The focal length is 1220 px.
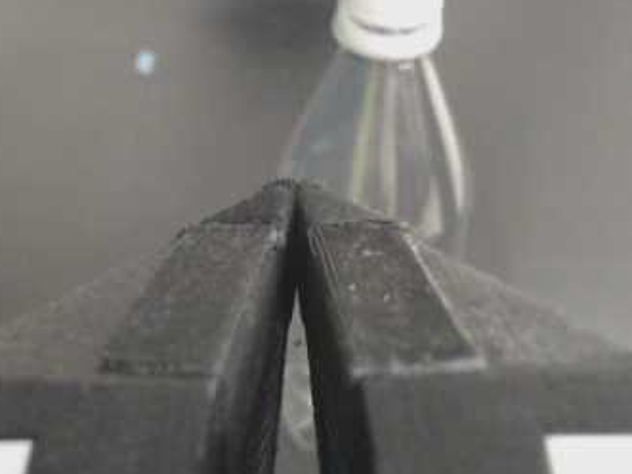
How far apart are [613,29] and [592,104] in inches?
3.05

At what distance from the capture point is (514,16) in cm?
66.9

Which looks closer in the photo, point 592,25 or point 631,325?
point 631,325

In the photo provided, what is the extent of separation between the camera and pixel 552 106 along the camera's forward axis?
0.604 m

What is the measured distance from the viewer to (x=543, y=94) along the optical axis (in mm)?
611

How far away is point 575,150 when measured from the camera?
1.886 ft

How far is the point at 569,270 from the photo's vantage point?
0.508 meters

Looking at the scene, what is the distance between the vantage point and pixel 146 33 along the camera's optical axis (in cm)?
64.7

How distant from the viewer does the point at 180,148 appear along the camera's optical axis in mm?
569

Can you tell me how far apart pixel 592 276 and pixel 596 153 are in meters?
0.088

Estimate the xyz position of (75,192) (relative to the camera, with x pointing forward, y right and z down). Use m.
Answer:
(0.544, -0.108, -0.020)

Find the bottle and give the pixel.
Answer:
[380, 148]

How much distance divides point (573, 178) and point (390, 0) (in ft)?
0.844

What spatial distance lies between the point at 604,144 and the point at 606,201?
0.150 feet

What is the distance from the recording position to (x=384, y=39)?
33.4 centimetres

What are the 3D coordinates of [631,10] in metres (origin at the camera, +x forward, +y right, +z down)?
(0.678, 0.177, -0.127)
